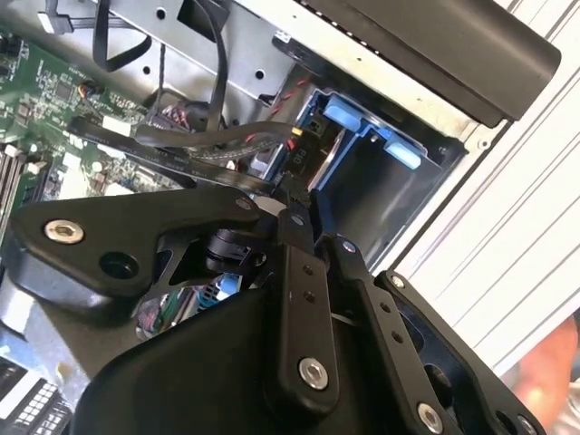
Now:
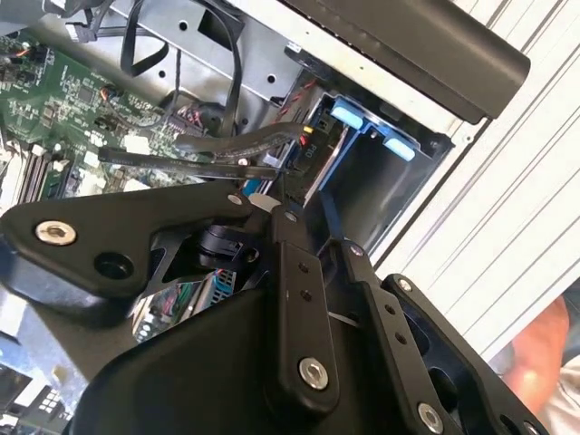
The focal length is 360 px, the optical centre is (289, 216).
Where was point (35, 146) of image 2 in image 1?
[9, 146]
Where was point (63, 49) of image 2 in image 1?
[39, 42]
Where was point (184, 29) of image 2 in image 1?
[162, 18]
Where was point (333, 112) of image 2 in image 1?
[327, 112]
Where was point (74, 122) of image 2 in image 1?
[52, 121]
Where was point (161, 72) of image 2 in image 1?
[146, 69]
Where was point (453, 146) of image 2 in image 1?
[466, 152]
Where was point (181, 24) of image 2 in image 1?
[159, 12]
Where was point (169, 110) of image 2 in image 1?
[153, 109]
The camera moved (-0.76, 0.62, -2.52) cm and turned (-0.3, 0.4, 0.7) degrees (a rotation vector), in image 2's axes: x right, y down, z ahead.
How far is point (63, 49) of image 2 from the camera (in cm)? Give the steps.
In image 1: (39, 42)
Lens distortion: small
Corrected for the turn = (39, 42) rotated by (0.3, -0.4, -0.7) degrees = (32, 42)
Shift in x = 32 - 63 = -31 px
Pixels from centre = 32 - 289 = -257 px
Depth = (focal length * move right - pixels from centre * move ahead) / shift = (360 * (-0.76) - (-257) * (-2.52)) / (-31) = (-273.6 - 647.64) / (-31) = -921.24 / (-31) = 29.7 cm
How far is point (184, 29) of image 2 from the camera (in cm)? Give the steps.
In image 1: (162, 18)
Lens distortion: small
Corrected for the turn = (162, 18) rotated by (0.3, -0.4, -0.7) degrees = (156, 17)
Shift in x = 156 - 184 = -28 px
Pixels from centre = 156 - 289 = -133 px
Depth = (focal length * move right - pixels from centre * move ahead) / shift = (360 * (-0.76) - (-133) * (-2.52)) / (-28) = (-273.6 - 335.16) / (-28) = -608.76 / (-28) = 21.7 cm
